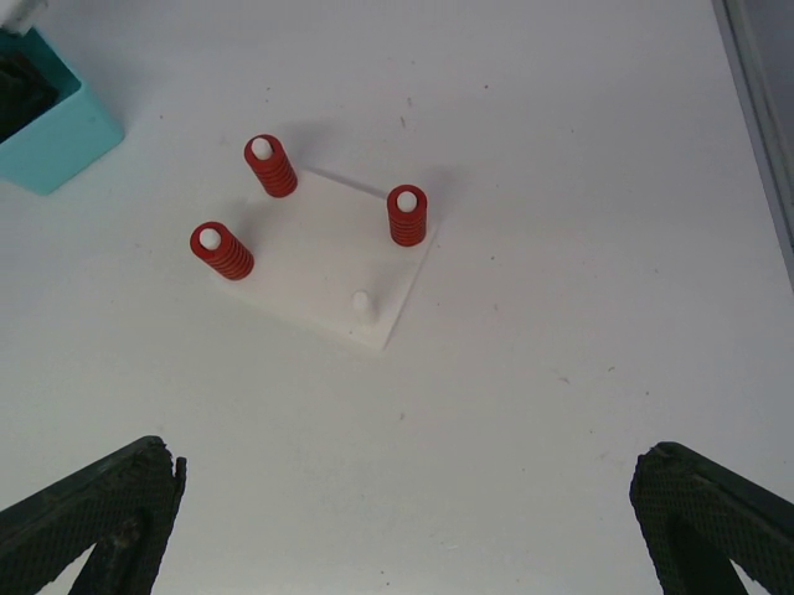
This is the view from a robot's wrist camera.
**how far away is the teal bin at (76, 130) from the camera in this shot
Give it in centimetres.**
40.5

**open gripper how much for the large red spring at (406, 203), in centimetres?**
2.8

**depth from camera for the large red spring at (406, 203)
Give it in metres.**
0.357

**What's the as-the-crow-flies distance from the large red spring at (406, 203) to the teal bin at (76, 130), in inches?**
11.4

